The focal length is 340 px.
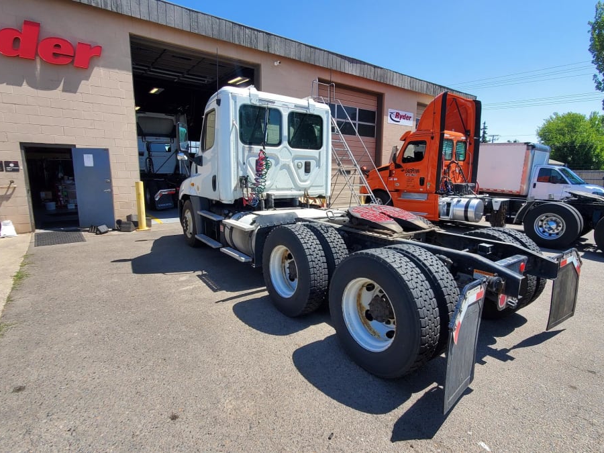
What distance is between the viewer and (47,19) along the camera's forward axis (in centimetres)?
877

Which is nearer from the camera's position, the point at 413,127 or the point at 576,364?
the point at 576,364

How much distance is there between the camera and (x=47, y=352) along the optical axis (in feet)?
10.6

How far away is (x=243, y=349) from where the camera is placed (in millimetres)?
3257

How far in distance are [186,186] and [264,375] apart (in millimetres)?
5395

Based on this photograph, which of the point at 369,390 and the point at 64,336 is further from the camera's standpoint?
the point at 64,336

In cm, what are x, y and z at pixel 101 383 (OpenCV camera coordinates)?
(-157, 123, 276)

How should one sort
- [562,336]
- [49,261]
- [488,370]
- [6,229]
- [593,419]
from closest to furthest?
[593,419] < [488,370] < [562,336] < [49,261] < [6,229]

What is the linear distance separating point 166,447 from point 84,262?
5.34 m

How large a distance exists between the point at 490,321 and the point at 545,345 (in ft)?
2.01

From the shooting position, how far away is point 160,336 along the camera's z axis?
3.54m

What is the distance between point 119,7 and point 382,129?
1062cm

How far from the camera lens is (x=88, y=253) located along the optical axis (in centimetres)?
705

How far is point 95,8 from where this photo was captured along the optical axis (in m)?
9.26

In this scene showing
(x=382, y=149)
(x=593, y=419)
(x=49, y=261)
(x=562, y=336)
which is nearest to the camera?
(x=593, y=419)

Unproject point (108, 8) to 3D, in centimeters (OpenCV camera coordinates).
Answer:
(-508, -575, 924)

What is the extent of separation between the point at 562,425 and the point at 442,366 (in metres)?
0.90

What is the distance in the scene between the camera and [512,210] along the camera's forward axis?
8.77 m

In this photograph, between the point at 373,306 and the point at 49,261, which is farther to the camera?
the point at 49,261

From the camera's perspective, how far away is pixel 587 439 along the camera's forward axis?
2.06m

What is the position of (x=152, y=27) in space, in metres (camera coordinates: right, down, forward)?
(-4.30, -5.78, 10.09)

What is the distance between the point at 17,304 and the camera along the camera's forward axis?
4.39 meters

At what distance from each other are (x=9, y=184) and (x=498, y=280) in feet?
35.7
